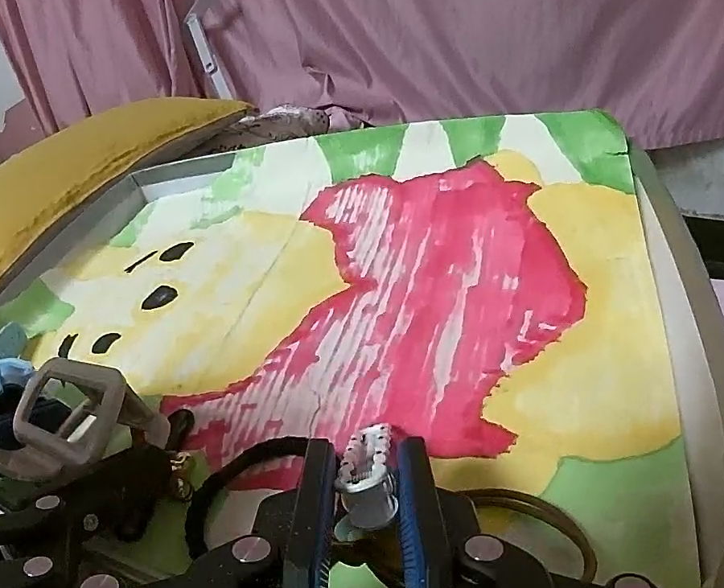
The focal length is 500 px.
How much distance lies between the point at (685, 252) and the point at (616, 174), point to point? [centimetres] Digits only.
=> 8.5
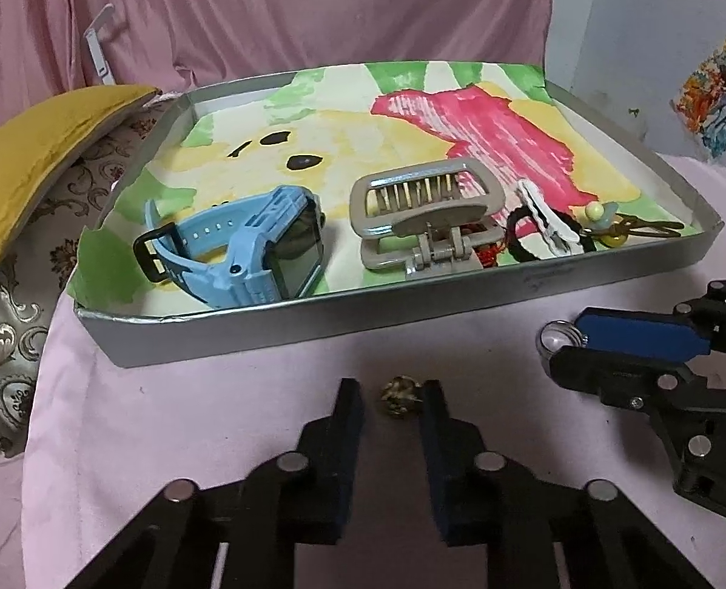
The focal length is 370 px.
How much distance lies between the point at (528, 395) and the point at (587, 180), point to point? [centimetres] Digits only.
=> 18.7
